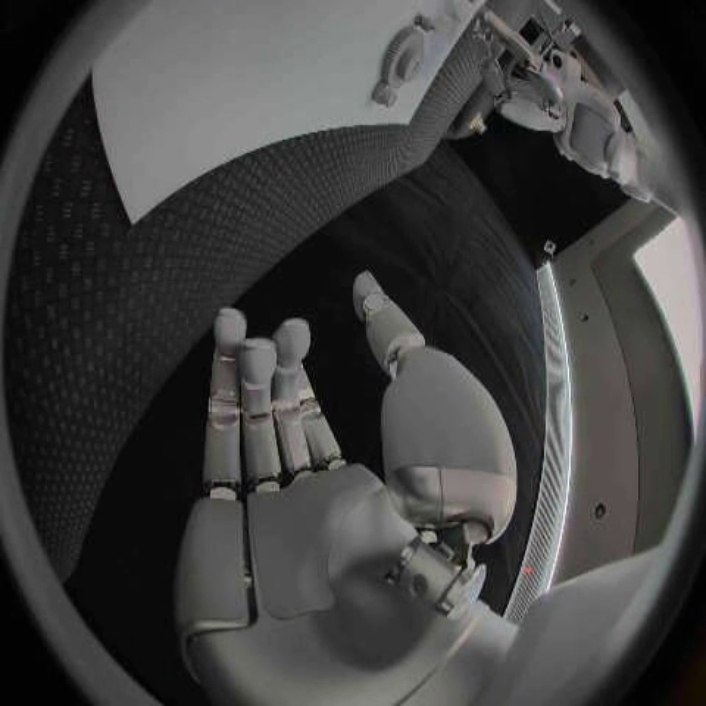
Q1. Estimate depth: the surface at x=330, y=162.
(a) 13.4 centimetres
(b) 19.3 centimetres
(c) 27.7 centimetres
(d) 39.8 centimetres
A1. b

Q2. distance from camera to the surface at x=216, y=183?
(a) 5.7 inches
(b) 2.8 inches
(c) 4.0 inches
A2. c

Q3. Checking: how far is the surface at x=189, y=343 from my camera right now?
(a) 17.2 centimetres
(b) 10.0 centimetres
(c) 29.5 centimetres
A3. a

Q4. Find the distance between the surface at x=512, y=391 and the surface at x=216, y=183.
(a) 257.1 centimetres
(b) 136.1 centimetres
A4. b

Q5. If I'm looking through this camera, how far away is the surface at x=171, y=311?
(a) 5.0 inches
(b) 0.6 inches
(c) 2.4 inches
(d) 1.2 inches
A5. a

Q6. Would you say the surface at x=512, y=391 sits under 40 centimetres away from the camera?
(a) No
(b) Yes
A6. a

